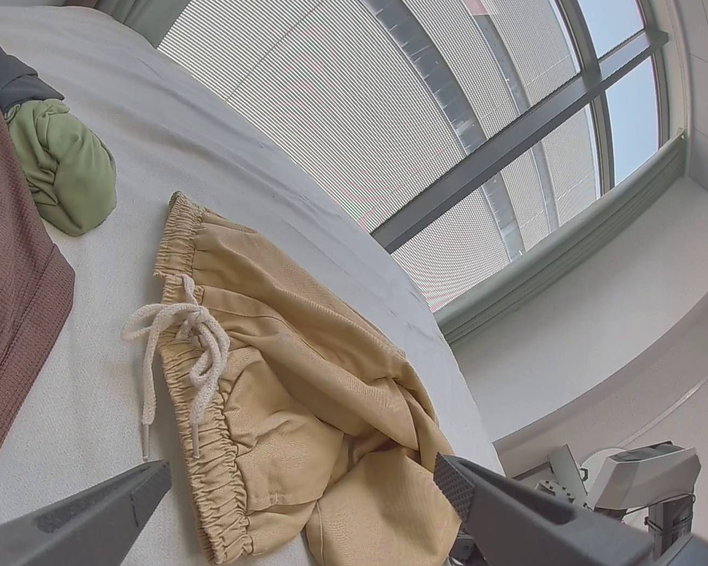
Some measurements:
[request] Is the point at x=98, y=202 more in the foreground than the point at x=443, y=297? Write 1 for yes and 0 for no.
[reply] 1
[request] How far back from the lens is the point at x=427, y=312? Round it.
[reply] 137 cm from the camera.
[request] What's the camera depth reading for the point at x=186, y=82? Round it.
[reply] Depth: 61 cm.
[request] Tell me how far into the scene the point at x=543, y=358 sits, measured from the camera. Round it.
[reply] Close to 172 cm.
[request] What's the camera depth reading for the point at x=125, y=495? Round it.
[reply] 4 cm from the camera.
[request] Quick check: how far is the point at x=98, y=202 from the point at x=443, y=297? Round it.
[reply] Looks like 195 cm.
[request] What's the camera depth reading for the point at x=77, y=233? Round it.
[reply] Looks like 14 cm.
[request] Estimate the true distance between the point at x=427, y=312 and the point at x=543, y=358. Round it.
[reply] 106 cm
